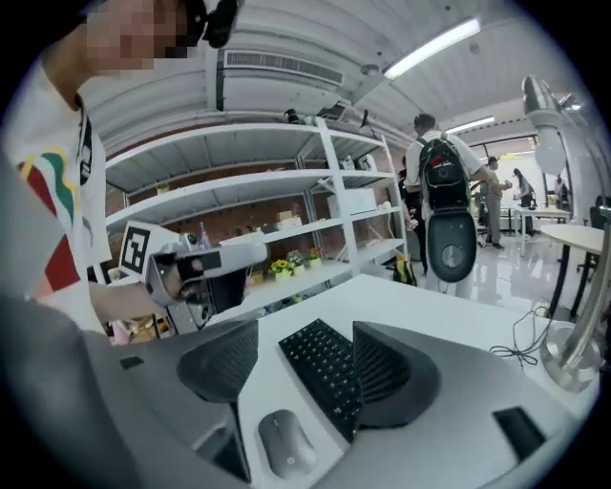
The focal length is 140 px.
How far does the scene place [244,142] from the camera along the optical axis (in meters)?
0.981

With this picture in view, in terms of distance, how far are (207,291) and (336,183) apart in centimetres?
120.4

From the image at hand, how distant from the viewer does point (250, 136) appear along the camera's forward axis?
0.913m

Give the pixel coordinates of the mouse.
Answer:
(285, 445)

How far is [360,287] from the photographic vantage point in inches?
20.53

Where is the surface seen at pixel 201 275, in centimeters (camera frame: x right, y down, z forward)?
(-11.6, 2.9, 14.1)

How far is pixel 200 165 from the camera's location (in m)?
1.071

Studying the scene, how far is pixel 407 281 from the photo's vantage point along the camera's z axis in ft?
4.558

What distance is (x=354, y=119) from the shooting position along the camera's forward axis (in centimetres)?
168.0

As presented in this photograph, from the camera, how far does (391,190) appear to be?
226.8 cm

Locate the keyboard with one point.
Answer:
(328, 368)

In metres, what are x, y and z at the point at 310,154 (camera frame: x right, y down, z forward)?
(0.069, -1.112, 1.500)

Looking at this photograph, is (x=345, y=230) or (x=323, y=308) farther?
(x=345, y=230)

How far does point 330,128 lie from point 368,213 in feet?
5.075

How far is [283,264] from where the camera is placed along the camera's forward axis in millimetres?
1184

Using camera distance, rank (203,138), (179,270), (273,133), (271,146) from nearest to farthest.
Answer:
(179,270) < (203,138) < (273,133) < (271,146)

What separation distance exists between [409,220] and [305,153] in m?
1.463

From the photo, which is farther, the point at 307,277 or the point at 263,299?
the point at 307,277

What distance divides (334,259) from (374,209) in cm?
71.6
